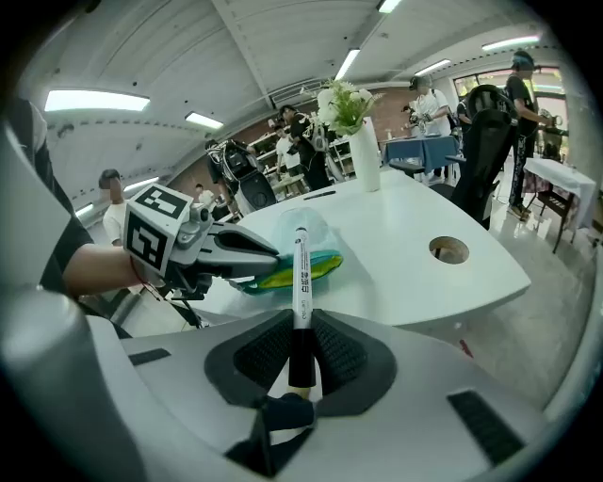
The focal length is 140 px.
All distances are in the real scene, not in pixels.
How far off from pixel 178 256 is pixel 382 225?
0.32 metres

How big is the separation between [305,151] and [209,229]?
177.4 cm

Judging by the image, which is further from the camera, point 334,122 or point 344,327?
point 334,122

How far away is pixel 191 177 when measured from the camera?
12.413 feet

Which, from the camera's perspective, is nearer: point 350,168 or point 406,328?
point 406,328

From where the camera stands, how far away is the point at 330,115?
1.021 ft

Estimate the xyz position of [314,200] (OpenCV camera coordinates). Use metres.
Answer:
(0.044, -0.160, 0.542)

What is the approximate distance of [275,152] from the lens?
3450 mm

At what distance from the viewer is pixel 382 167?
3345 mm

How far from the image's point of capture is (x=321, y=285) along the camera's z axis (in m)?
0.20

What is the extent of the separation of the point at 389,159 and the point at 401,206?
227.3 cm

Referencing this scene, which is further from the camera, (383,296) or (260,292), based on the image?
(260,292)

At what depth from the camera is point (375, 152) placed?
34.4cm

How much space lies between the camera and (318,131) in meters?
1.46

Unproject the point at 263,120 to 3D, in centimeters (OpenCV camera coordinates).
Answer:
(-113.7, -347.0, 332.4)

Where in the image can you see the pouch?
(304,231)

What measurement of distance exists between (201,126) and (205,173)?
1531 mm

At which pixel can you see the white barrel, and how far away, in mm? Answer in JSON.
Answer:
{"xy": [302, 279], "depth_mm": 125}

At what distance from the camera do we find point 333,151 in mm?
3465
